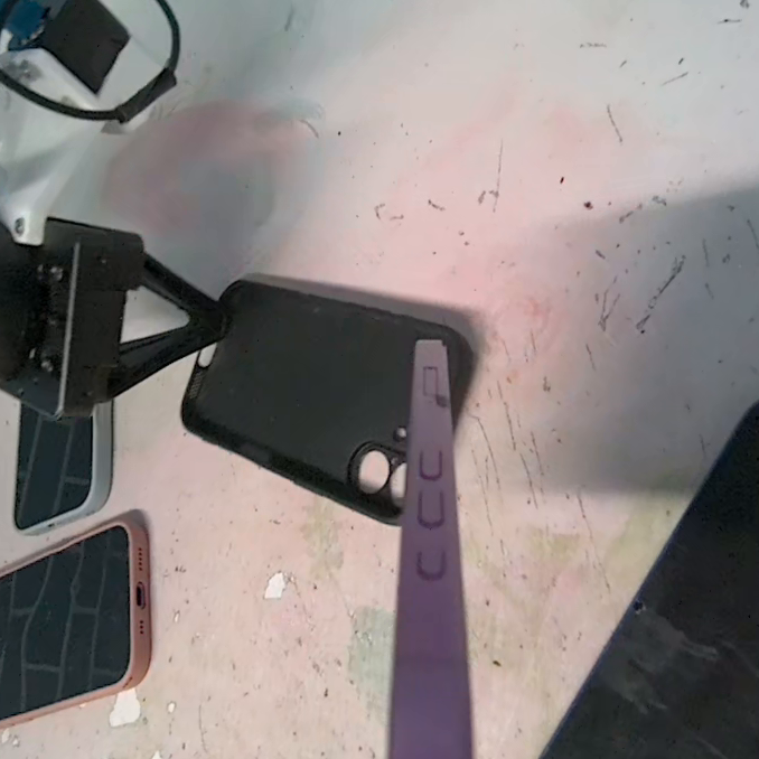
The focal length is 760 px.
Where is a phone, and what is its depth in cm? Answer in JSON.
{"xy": [50, 630], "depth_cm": 37.7}
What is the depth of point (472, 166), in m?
0.319
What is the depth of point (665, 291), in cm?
26.0
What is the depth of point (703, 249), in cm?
25.6
